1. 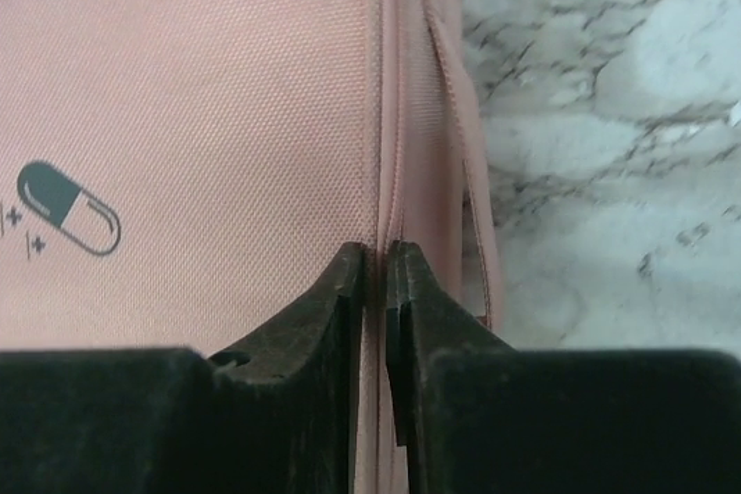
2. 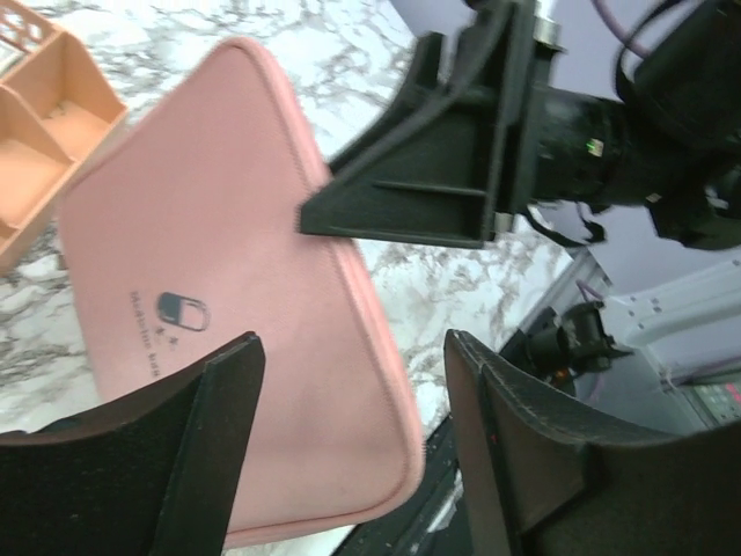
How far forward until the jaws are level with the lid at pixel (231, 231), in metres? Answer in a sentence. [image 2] The remaining forward travel before the fingers are even with the lid at pixel (231, 231) is 0.083 meters.
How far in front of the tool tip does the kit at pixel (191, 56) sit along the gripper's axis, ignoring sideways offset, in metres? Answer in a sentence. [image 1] The kit at pixel (191, 56) lies ahead of the gripper tips, along the gripper axis, by 0.049 meters.
